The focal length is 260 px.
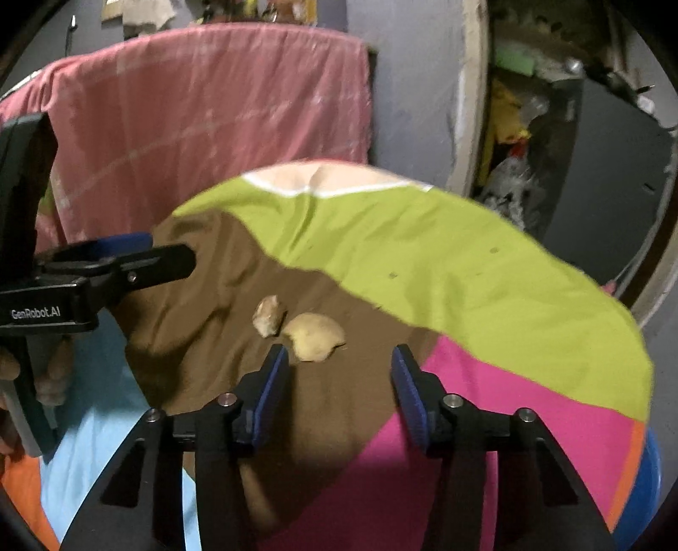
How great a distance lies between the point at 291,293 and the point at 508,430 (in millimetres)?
148

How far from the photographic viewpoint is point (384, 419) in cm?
10.9

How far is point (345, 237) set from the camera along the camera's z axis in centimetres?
21.6

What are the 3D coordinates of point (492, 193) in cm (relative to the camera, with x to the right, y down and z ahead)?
(87.9, -49.4, 121.2)

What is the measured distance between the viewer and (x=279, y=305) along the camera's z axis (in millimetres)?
152

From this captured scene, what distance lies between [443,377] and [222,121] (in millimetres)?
352

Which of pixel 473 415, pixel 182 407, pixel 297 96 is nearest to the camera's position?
pixel 473 415

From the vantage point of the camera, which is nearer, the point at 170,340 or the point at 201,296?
the point at 170,340

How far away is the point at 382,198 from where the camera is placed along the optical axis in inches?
10.12

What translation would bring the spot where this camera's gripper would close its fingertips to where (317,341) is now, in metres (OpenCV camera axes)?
(-0.011, -0.004, 0.012)

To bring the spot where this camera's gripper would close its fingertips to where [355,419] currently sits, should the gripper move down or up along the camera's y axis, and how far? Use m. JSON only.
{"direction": "down", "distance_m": 0.028}

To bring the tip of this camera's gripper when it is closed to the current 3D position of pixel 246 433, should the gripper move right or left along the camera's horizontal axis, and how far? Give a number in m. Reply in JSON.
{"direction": "left", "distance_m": 0.028}

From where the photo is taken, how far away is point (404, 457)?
9.3 centimetres

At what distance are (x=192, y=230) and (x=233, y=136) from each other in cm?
16.1

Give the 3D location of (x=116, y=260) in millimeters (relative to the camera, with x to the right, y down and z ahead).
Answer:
(-97, -10, 85)

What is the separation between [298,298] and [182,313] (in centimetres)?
8.3

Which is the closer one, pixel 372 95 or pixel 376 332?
pixel 376 332

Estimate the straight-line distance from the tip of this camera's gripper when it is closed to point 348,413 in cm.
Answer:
3.1

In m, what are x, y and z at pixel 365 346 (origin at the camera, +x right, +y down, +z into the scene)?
(0.016, 0.036, 0.141)

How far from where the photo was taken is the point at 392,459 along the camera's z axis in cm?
9.3

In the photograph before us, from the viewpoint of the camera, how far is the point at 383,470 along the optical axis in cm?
8.9

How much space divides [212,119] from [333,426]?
0.34 metres

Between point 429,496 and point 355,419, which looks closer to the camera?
point 429,496

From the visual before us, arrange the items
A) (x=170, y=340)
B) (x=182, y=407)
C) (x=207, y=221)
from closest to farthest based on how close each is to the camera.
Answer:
(x=182, y=407) → (x=170, y=340) → (x=207, y=221)

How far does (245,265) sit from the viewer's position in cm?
19.9

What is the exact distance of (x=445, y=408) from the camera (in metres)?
0.07

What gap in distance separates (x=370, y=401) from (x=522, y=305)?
125mm
